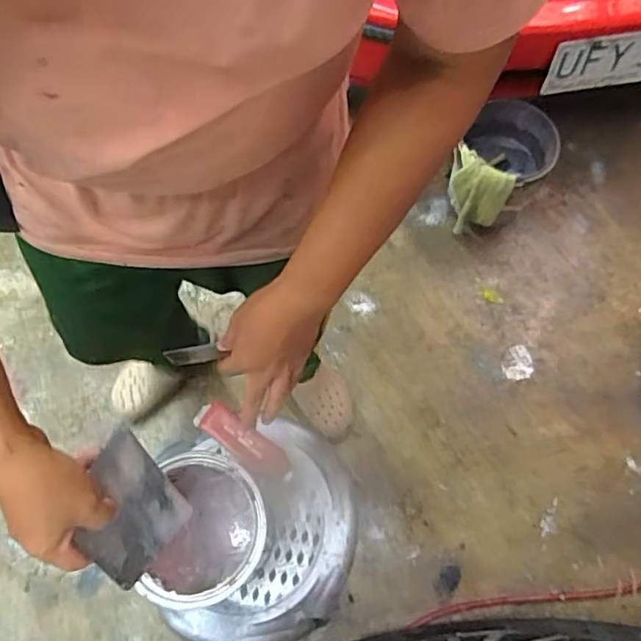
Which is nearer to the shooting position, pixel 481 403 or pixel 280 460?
pixel 280 460

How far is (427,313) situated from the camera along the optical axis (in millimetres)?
1466

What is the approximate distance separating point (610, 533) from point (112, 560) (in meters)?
1.134

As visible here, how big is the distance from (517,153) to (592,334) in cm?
49.3

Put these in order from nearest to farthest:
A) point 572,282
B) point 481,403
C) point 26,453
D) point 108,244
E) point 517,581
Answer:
point 26,453, point 108,244, point 517,581, point 481,403, point 572,282

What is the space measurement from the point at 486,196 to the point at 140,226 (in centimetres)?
97.5

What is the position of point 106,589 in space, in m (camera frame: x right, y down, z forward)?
(-0.450, 0.566, 1.215)

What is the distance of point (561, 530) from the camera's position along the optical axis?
4.141ft

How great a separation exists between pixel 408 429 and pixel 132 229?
36.34 inches

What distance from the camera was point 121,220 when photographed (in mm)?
594

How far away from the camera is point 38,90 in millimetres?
349

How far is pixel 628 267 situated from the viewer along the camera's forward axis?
1.522 meters

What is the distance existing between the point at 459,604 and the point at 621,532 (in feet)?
1.307

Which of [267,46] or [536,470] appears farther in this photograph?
[536,470]

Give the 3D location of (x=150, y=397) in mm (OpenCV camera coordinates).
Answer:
(-393, 177, 1333)

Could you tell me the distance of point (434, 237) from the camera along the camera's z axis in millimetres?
1534

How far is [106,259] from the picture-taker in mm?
642

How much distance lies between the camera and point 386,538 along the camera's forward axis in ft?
4.153

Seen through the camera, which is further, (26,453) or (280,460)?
(280,460)

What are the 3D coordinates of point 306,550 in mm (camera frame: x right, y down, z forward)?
(-21, 329, 828)

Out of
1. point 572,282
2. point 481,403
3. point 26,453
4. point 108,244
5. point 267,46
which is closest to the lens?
point 267,46

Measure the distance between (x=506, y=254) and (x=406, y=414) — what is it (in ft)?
1.669

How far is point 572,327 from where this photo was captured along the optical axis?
57.15 inches
